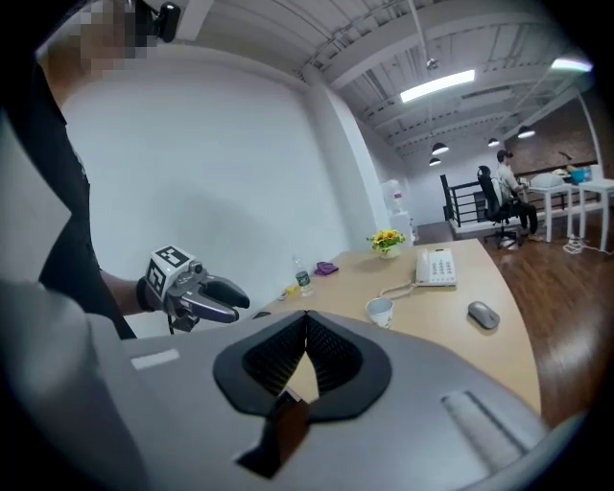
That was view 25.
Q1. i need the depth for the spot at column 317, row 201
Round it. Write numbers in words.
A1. one hundred fifteen centimetres

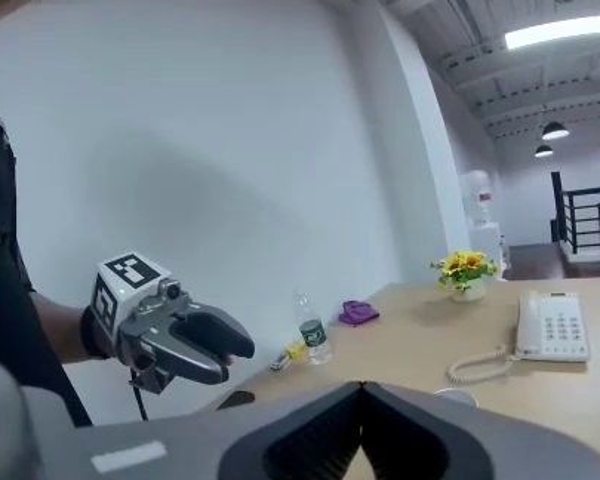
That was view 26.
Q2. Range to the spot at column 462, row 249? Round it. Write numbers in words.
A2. one hundred twenty-two centimetres

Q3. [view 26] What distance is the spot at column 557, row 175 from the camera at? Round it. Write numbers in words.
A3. two hundred thirteen centimetres

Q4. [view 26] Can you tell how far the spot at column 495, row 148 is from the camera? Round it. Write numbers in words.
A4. three hundred ninety-three centimetres

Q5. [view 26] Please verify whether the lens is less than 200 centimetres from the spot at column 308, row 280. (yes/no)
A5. yes

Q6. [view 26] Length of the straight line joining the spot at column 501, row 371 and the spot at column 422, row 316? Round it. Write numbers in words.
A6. thirty-seven centimetres

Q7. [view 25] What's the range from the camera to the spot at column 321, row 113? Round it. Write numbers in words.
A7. one hundred twenty-four centimetres

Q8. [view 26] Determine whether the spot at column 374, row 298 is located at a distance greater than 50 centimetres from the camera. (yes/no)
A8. yes

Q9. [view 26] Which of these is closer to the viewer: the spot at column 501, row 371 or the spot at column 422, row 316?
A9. the spot at column 501, row 371

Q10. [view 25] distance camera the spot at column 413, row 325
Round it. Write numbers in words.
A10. thirty-three centimetres

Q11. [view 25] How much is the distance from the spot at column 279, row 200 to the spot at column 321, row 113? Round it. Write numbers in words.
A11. one hundred twenty-one centimetres

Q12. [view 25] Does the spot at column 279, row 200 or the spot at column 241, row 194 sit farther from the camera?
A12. the spot at column 279, row 200

